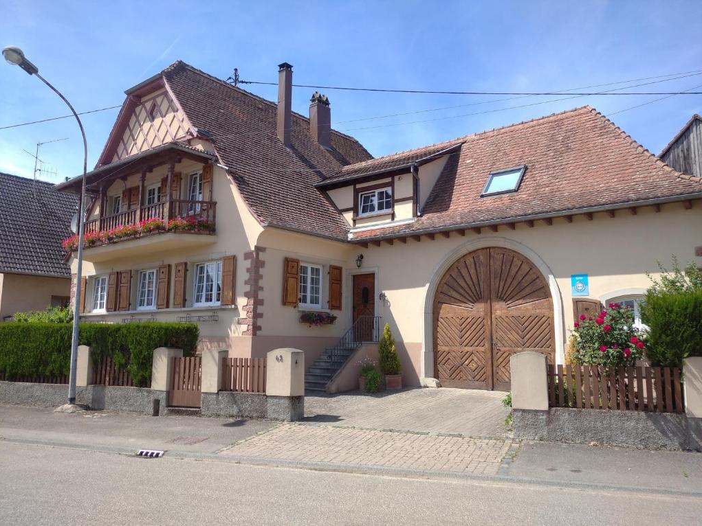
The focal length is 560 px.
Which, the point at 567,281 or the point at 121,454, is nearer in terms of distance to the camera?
the point at 121,454

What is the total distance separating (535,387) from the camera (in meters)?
8.52

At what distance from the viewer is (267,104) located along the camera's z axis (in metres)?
21.7

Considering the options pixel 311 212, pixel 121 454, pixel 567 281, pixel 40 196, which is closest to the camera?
pixel 121 454

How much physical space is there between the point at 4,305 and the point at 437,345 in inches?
641

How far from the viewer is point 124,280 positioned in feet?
59.0

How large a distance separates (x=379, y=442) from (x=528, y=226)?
7338mm

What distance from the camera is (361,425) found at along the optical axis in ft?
33.3

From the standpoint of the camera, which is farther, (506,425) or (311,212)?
(311,212)

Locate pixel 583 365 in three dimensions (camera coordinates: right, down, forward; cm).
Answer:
(355, 157, 856)

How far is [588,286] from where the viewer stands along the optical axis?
1274cm

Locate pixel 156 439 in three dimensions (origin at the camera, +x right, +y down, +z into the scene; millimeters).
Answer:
(-3248, 2955, 9342)

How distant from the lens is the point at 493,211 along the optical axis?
14.3 meters

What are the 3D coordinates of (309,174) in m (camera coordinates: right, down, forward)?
(-1.42, -2.99, 18.92)

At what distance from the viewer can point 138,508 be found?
532cm

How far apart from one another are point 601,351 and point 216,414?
7.07 metres

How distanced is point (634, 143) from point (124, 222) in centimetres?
1441

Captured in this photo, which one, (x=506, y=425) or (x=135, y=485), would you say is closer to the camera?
(x=135, y=485)

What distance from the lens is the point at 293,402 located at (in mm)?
10406

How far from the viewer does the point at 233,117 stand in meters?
18.7

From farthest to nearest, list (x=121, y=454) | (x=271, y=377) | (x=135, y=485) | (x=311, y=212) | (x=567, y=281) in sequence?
(x=311, y=212), (x=567, y=281), (x=271, y=377), (x=121, y=454), (x=135, y=485)

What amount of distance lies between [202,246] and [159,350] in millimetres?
4826

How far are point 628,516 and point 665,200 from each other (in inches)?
312
